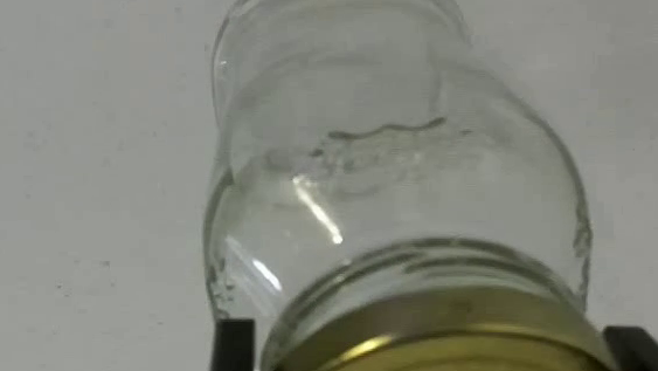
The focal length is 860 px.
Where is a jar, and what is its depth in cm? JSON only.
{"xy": [396, 235], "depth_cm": 15.5}
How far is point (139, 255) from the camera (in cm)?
33.3
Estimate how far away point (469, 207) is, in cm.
15.8
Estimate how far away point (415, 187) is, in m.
0.16
